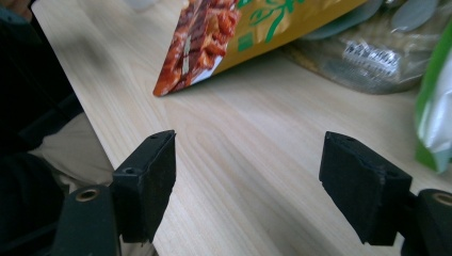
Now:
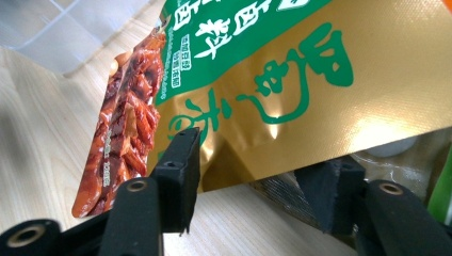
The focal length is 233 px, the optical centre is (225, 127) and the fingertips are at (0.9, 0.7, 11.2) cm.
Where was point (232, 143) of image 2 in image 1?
[305, 14]
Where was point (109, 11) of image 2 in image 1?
out of view
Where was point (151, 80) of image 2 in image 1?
out of view
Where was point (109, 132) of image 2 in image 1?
[187, 39]
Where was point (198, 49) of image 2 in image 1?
out of view
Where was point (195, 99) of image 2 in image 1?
out of view
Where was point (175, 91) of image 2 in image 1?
out of view
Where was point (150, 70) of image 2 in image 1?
out of view
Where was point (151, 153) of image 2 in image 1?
[232, 39]
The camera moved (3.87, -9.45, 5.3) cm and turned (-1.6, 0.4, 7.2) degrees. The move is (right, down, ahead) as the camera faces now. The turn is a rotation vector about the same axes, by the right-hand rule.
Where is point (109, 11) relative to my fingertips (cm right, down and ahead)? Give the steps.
Match in image 1: out of view, so can't triangulate
Depth: about 24.6 cm
Right of the camera: about -12.5 cm
Down from the camera: about -12.5 cm
From the fingertips = (right, down, depth) - fingertips = (-12.5, -12.5, 24.6) - (0.9, 0.7, 11.2) = (-13.4, -13.2, 13.4) cm
Would the fingertips close on that exact spot? no
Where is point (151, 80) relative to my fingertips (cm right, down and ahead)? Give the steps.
Match in image 1: out of view, so can't triangulate
Depth: about 15.3 cm
Right of the camera = (x - centre x) * depth / focal length = (151 - 225) * 15.3 / 233 = -4.9 cm
Down from the camera = (y - centre y) * depth / focal length = (80 - 127) * 15.3 / 233 = -3.1 cm
From the fingertips = (right, down, depth) - fingertips = (-4.9, -3.1, 15.3) - (0.9, 0.7, 11.2) = (-5.8, -3.8, 4.1) cm
Would the fingertips close on that exact spot? no
